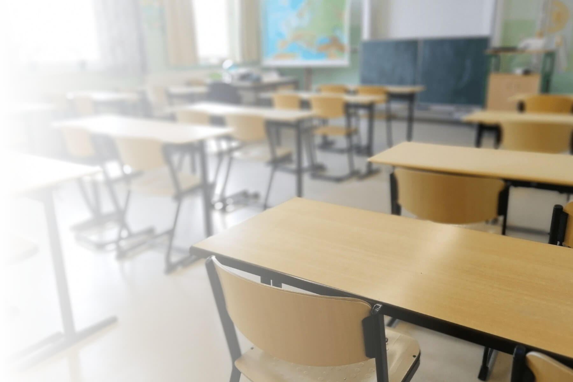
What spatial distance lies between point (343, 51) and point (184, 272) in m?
5.88

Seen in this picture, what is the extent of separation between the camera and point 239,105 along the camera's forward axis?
5523mm

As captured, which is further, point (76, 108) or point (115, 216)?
point (76, 108)

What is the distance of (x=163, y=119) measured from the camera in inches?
230

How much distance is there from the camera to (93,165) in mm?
3387

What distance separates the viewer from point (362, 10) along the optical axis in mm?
7516

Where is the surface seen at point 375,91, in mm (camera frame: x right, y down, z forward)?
(1053, -1186, 5387)

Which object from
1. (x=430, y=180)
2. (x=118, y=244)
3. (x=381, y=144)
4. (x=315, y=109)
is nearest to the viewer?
(x=430, y=180)

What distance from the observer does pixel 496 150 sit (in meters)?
2.10

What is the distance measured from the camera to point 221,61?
7.54 metres

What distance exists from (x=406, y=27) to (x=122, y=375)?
6915mm

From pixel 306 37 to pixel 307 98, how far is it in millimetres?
3554

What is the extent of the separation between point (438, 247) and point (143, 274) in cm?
184

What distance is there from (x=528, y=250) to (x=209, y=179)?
3565 mm

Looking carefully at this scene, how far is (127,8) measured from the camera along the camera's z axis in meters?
5.86

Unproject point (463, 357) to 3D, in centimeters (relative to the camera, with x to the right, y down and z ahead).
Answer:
(69, 65, 176)

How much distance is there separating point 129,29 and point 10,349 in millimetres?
4965

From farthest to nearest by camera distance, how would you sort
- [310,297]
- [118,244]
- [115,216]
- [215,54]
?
[215,54] > [115,216] > [118,244] > [310,297]

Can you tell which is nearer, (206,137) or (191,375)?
(191,375)

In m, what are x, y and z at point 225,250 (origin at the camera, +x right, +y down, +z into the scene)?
(-0.15, 0.15, 1.15)

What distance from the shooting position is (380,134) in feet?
21.0

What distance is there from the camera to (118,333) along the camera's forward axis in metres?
2.01
